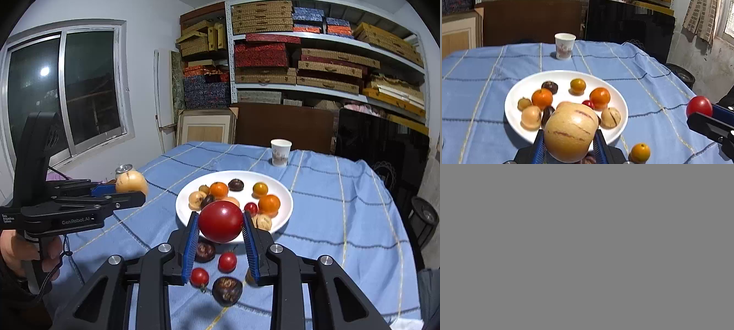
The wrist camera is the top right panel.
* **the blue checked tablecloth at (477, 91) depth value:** 39.2 centimeters
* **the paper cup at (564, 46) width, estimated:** 6.1 centimeters
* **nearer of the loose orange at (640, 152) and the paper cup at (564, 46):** the loose orange
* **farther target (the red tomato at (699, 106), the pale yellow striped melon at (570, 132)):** the red tomato
